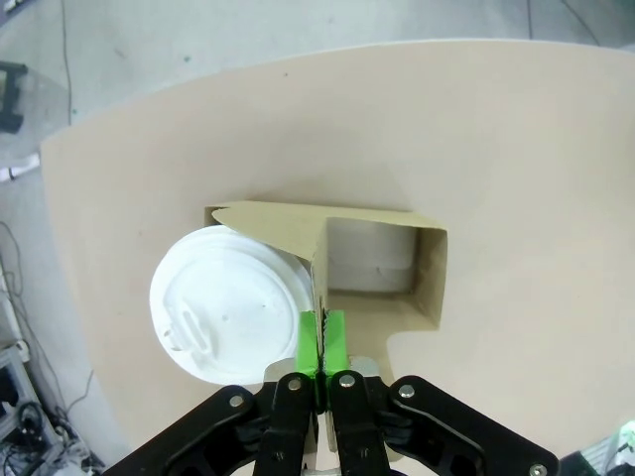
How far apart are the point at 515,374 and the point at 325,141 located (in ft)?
1.174

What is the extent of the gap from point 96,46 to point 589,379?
72.55 inches

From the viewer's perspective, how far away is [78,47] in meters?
1.151

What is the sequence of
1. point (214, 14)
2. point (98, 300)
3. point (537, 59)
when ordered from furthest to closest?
point (214, 14), point (98, 300), point (537, 59)

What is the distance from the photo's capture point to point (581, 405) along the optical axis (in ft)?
1.290

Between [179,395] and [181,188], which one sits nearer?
[181,188]

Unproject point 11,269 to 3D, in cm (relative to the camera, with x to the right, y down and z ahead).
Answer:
(-148.7, 12.6, 129.2)

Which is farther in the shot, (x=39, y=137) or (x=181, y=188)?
(x=39, y=137)

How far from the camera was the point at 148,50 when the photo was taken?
1155mm

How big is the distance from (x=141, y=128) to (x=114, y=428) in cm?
171.8

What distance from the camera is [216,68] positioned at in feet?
3.832

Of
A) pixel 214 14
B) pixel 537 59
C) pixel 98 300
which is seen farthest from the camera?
pixel 214 14

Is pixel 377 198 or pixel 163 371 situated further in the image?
pixel 163 371

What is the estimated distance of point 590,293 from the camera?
1.196 ft

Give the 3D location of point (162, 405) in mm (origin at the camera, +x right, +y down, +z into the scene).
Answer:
(-195, 204, 392)

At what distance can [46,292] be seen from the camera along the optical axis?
131.2cm

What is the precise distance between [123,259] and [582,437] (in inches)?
28.08

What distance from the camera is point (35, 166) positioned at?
1.217 m

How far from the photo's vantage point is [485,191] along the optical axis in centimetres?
34.6

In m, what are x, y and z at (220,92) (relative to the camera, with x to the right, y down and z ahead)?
(-0.097, -0.151, 0.331)

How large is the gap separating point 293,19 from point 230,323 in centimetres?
128.0

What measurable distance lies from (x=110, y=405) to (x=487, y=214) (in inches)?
20.67

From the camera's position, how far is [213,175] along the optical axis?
1.134ft
